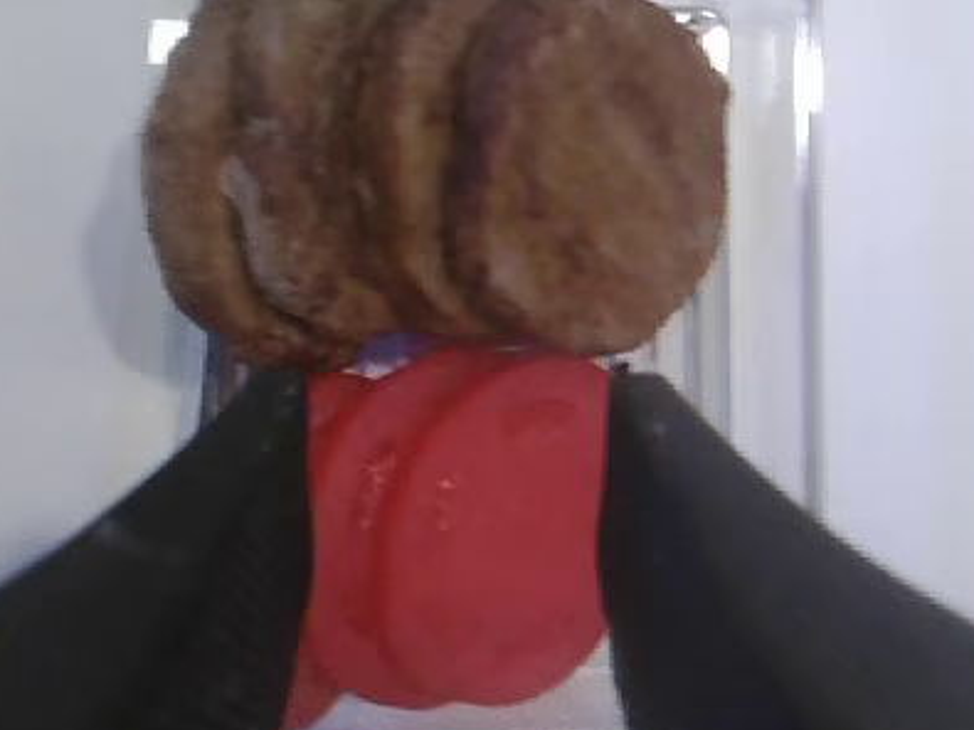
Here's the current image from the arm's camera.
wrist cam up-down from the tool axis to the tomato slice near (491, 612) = 0.119m down.
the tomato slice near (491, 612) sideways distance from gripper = 0.008m right.
